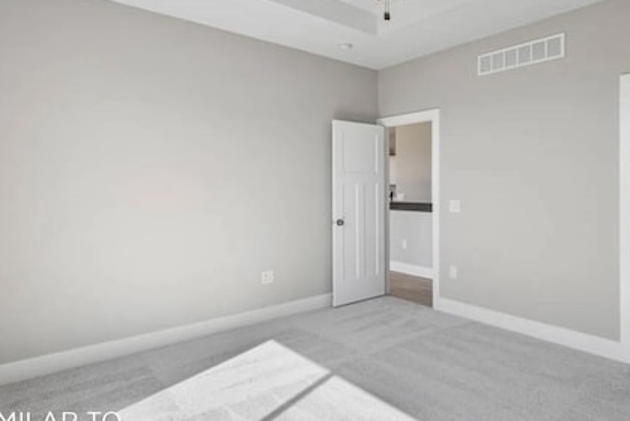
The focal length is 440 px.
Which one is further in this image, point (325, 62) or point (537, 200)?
point (325, 62)

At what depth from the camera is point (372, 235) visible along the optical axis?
504cm

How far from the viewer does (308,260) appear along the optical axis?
4.65 m

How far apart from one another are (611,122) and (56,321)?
4.29 meters

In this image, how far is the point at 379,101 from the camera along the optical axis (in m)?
5.16

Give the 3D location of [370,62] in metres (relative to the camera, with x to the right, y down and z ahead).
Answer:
(0.64, -1.69, 4.84)

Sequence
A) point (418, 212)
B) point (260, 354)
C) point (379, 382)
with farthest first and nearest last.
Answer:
1. point (418, 212)
2. point (260, 354)
3. point (379, 382)

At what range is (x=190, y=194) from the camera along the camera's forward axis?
12.7ft

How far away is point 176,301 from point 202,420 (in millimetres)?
1440

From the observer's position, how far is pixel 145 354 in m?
3.59

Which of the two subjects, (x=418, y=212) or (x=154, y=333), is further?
(x=418, y=212)

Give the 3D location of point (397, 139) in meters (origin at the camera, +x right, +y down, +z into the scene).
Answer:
(1.38, -1.19, 7.03)

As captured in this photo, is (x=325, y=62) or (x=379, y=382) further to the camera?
(x=325, y=62)

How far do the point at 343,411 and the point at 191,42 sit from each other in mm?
3109

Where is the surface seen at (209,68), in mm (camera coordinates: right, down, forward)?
(-915, -1266, 3905)

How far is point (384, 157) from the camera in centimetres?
512

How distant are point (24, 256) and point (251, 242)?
1.72 meters

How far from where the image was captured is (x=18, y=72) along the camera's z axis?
3100 mm

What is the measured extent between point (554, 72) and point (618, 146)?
0.81m

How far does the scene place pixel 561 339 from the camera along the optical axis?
3469 mm

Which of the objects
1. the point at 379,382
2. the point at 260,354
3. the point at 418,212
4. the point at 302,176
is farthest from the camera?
the point at 418,212

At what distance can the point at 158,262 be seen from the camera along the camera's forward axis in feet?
12.3

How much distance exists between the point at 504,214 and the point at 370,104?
2.10 metres
